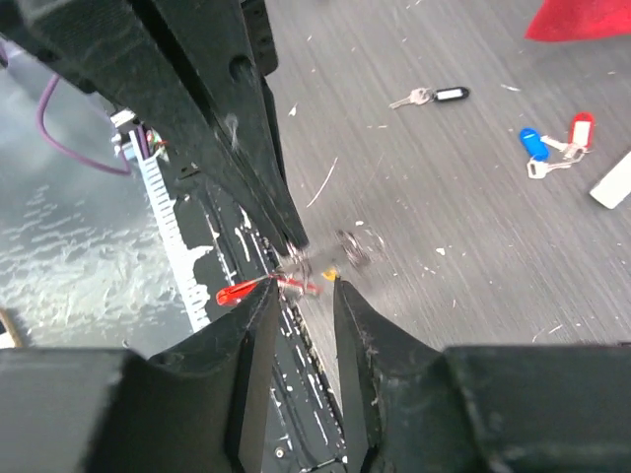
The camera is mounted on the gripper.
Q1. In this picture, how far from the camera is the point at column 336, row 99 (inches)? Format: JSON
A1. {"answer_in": 21.4}

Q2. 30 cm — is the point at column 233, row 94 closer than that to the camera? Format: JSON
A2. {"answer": true}

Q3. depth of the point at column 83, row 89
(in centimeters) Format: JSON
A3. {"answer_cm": 12.8}

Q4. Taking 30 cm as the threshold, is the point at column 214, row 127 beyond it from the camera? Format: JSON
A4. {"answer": false}

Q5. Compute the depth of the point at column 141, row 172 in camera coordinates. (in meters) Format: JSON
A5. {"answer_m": 0.563}

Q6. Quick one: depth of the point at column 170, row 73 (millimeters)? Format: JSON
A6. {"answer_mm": 112}

